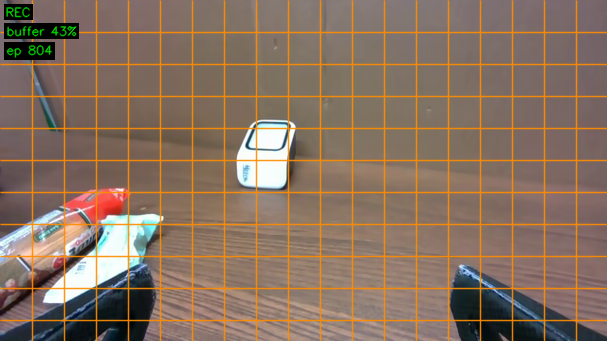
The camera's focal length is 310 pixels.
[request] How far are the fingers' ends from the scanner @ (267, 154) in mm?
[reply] Around 434 mm
